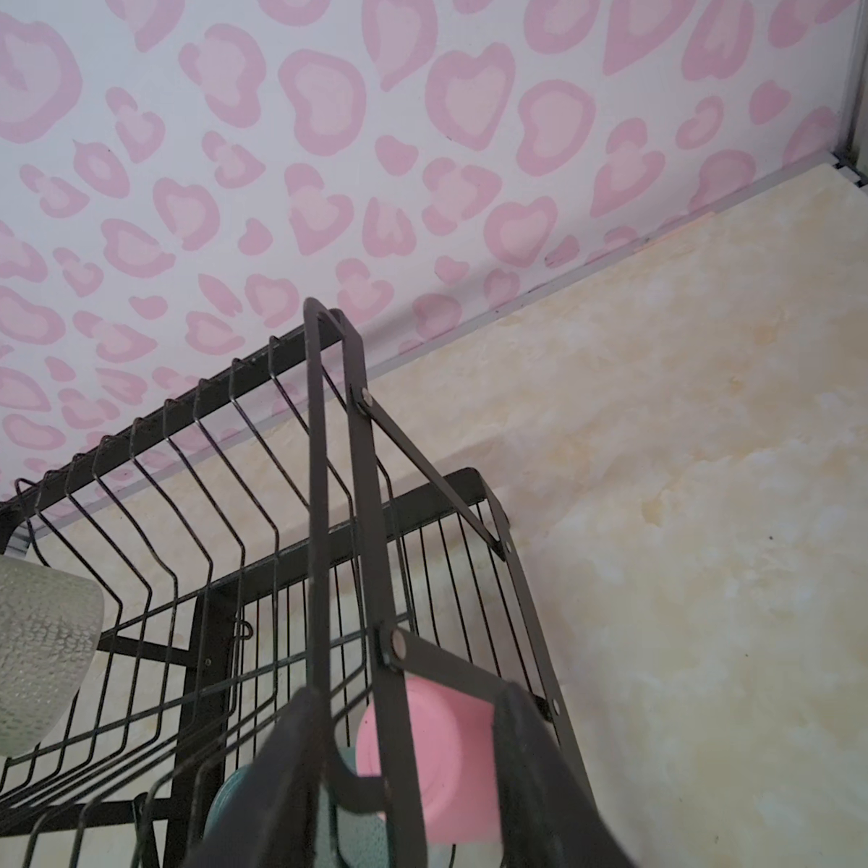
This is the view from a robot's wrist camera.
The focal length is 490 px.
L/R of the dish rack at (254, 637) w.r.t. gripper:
left
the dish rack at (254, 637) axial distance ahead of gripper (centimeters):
27.9
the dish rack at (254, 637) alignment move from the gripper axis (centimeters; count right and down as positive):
(-13.9, 28.8)
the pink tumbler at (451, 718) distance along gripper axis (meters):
0.088
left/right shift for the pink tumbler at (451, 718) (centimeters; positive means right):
2.6
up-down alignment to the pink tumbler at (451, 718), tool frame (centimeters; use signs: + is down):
12.9
